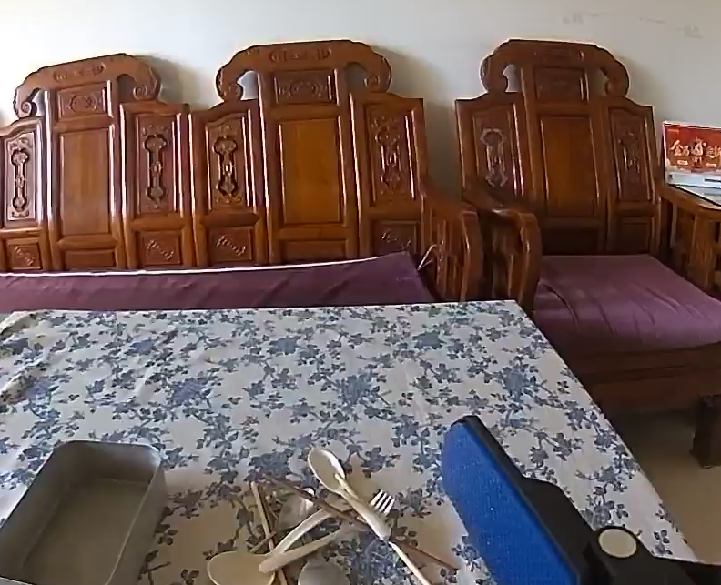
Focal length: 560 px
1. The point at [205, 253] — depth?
1.63 m
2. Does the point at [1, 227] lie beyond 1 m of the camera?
yes
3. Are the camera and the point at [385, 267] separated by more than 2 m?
no
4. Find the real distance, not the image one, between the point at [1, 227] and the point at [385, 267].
1.26 m
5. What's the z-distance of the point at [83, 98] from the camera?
1.54 m
